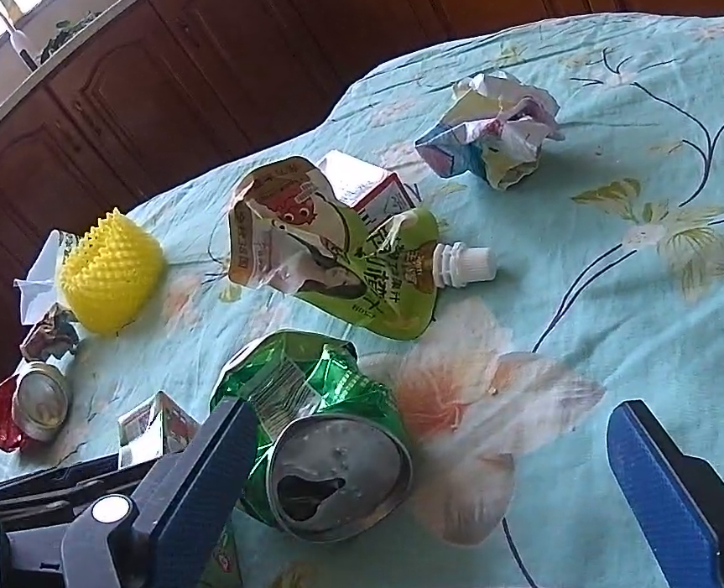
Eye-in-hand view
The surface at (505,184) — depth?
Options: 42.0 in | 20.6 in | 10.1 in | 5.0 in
10.1 in
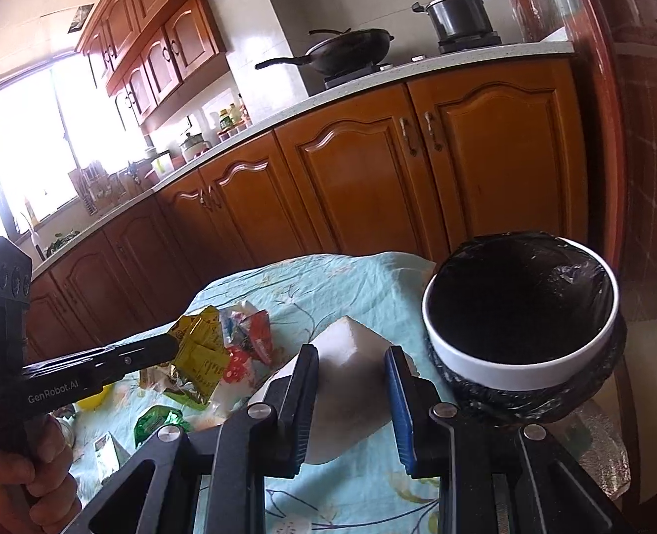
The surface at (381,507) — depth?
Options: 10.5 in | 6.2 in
6.2 in
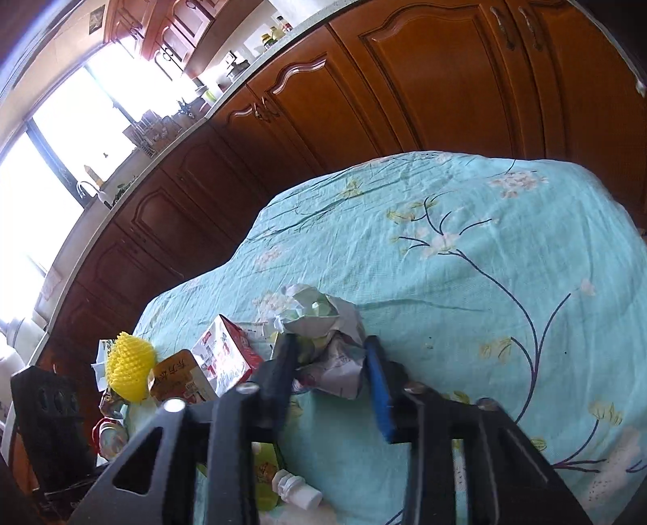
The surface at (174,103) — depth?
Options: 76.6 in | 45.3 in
45.3 in
